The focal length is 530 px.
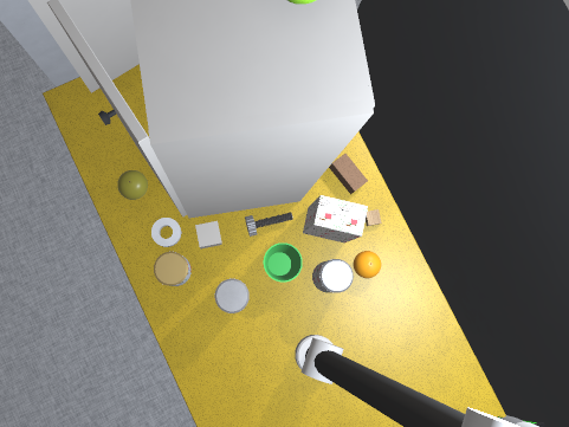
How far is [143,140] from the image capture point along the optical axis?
61.5cm

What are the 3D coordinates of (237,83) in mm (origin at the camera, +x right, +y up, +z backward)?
(-57, 155, -635)

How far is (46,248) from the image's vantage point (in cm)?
209.7

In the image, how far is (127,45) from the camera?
3.856 ft

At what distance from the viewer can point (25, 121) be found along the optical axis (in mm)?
2161

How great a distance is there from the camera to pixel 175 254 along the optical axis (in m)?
1.125

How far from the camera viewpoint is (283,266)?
1253mm

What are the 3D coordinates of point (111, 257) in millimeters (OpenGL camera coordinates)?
(-705, -179, -2120)

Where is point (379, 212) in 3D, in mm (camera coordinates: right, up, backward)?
(224, 2, -1281)

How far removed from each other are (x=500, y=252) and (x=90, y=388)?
1.579 meters

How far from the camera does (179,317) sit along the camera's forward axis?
121.3 cm

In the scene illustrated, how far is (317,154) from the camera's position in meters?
0.816

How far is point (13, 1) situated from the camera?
1.186 meters
